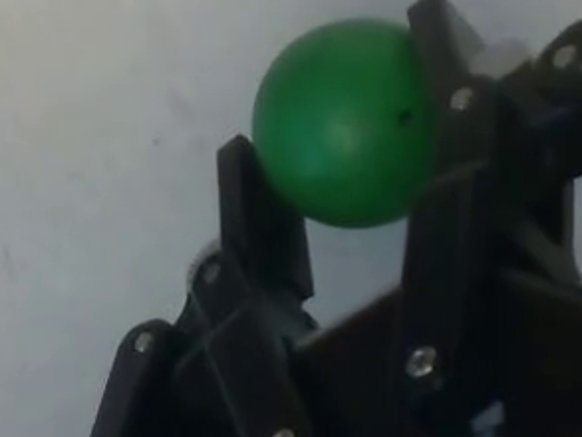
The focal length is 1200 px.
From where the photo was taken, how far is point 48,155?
16.10 inches

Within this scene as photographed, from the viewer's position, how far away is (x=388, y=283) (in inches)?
16.54

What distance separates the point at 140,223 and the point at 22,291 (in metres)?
0.060

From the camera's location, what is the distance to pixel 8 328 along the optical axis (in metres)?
0.459

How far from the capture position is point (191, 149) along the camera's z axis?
0.400m

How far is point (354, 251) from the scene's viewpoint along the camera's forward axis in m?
0.415

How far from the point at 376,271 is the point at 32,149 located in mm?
125

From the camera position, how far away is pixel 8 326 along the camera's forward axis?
0.459 m

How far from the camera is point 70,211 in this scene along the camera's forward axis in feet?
1.384

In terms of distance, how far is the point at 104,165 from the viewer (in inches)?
16.09

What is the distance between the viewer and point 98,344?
18.03 inches

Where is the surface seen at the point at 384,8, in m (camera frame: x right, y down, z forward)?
(0.027, -0.061, 0.363)

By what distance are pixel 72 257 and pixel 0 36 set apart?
88 millimetres

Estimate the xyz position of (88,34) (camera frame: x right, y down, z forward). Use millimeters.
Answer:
(-64, -58, 380)

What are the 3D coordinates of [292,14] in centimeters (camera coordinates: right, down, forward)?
(0.0, -6.1, 36.8)
